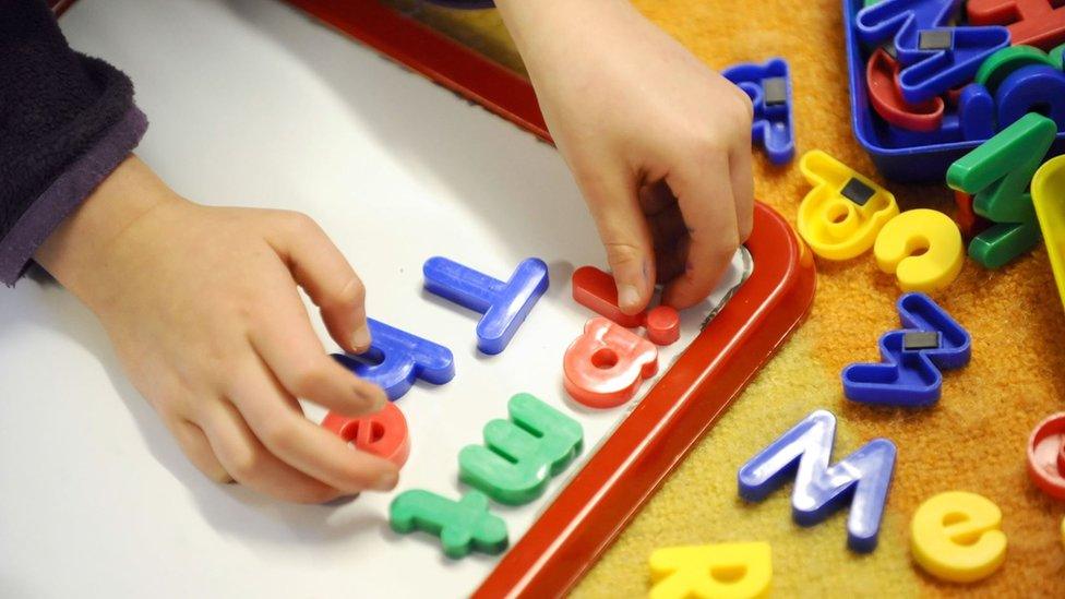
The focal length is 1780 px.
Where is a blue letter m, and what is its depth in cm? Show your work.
Pixel: (824, 478)
Edge pixels: (756, 455), (886, 499)
Size in the image = sqrt((886 - 756)**2 + (499 - 455)**2) = 137 px
Physical size ~ 3.7 cm
Depth = focal length * physical size / size in the image = 1780 * 3.7 / 137 = 48.1 cm
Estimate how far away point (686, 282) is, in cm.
50.6
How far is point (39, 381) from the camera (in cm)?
52.8
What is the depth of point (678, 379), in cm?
50.3
